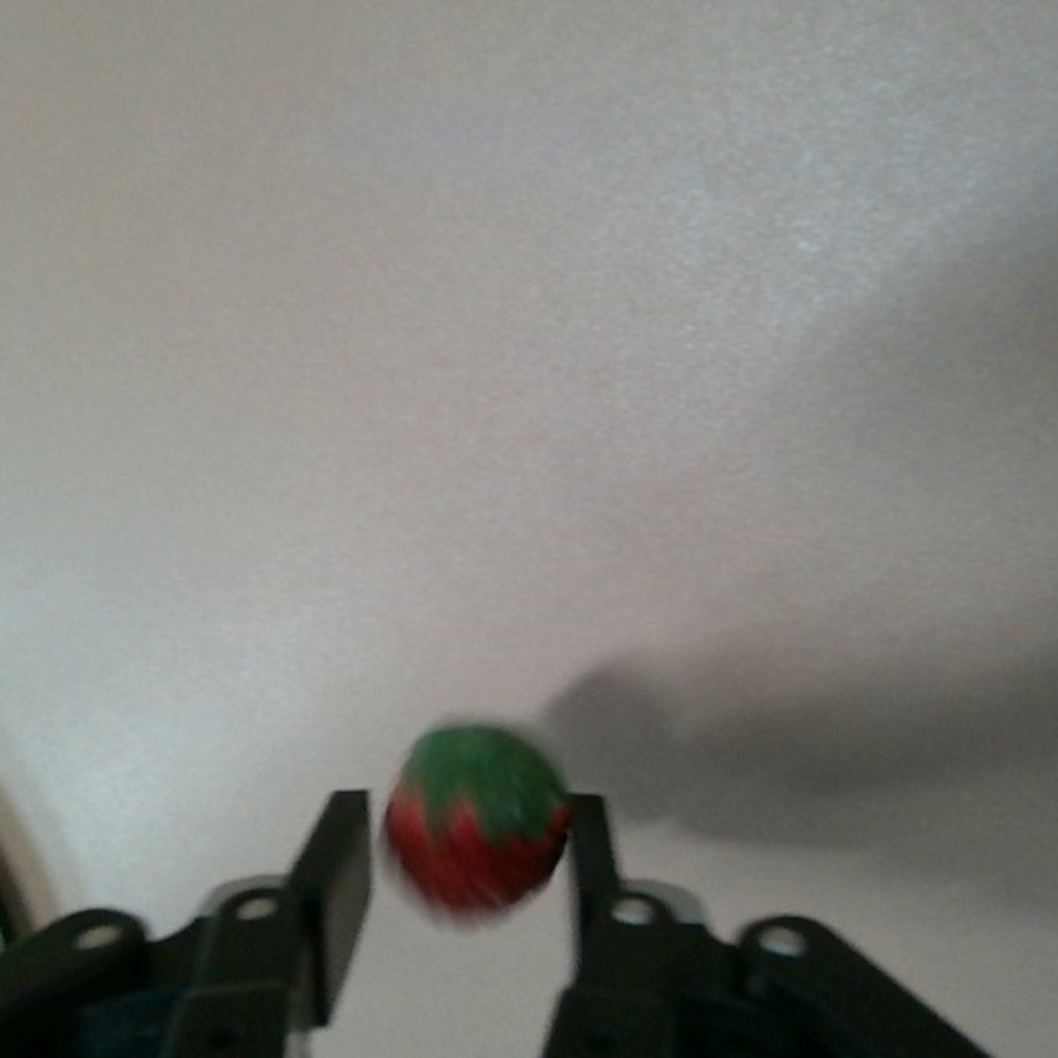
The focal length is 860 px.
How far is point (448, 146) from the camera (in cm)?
15.6
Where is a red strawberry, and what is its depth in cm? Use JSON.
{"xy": [479, 805], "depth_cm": 13.3}
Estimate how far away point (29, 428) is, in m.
0.255
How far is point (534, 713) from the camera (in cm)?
18.3
